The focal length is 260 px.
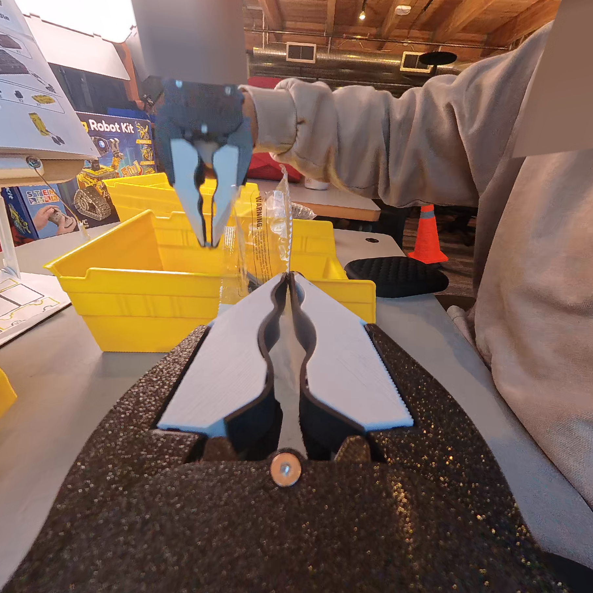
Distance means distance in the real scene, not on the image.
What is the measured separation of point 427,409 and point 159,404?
6.9cm

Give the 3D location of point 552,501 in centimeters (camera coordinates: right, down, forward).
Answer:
(18.3, 14.7, 18.7)

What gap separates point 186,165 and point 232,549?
0.960 feet

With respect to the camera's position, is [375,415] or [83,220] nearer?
[375,415]

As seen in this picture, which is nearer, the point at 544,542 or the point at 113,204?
the point at 544,542

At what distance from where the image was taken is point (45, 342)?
0.914 feet

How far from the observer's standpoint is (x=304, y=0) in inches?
199.77

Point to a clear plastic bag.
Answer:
[268,233]

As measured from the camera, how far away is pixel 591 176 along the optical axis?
0.228 meters

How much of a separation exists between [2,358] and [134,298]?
156 mm

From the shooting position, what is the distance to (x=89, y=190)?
1.889ft

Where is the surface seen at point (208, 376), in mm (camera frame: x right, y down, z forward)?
(-26, 23, 76)

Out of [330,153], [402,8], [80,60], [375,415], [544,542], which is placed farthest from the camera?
[402,8]

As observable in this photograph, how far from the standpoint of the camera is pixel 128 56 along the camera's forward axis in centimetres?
60.9

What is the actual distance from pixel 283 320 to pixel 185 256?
20.6cm

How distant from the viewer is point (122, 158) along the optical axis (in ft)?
2.048

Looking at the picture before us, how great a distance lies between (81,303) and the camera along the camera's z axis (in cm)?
23.4

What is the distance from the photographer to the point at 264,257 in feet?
0.475
